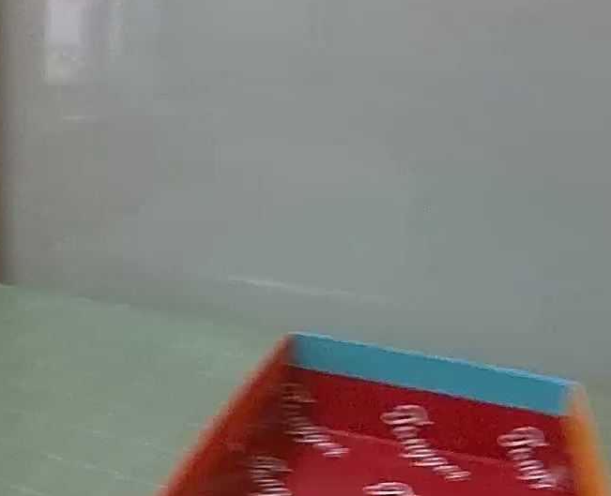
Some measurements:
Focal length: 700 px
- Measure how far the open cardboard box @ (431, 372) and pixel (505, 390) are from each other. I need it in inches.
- 1.7 in.
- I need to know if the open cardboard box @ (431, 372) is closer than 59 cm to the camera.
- Yep.
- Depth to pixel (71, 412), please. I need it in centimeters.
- 38.8 cm.
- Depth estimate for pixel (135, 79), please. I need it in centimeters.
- 58.4 cm.
